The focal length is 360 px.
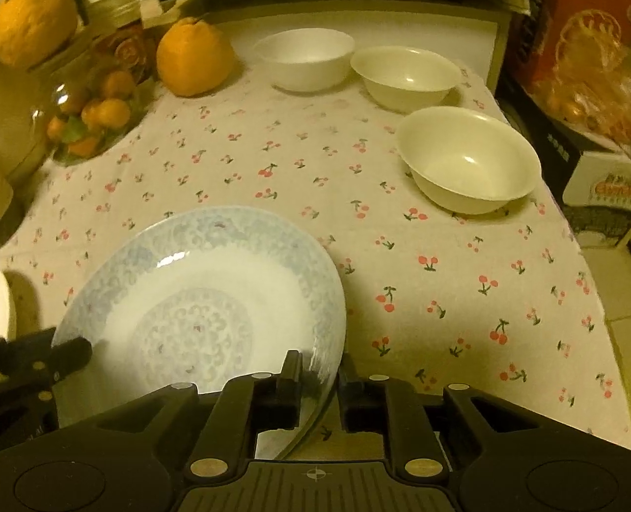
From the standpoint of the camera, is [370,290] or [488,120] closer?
[370,290]

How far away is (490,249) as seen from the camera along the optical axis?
24.5 centimetres

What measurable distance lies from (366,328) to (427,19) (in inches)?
17.10

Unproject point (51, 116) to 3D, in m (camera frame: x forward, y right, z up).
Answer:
(0.326, -0.309, 0.168)

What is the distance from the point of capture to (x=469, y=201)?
0.236m

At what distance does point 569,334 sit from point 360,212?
0.584 feet

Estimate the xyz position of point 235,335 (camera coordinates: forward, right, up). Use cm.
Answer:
(18.4, -4.1, -4.1)

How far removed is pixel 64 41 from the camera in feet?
0.851

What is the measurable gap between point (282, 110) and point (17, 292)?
0.318m

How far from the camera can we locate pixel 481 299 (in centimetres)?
22.4

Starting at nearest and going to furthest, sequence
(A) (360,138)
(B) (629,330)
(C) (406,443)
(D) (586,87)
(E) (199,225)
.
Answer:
(C) (406,443)
(E) (199,225)
(A) (360,138)
(D) (586,87)
(B) (629,330)

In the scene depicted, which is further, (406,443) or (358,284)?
(358,284)

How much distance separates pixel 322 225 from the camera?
0.880ft

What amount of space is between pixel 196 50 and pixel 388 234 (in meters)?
0.299

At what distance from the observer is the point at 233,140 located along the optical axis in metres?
0.340

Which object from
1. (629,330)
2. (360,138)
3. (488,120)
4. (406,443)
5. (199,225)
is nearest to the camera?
(406,443)

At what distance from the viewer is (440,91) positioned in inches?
12.44

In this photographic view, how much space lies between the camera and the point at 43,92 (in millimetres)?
293

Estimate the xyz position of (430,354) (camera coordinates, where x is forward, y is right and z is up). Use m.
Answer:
(0.205, 0.069, -0.058)

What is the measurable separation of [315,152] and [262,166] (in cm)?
4.9

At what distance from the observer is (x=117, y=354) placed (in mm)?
191

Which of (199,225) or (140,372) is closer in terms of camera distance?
(140,372)
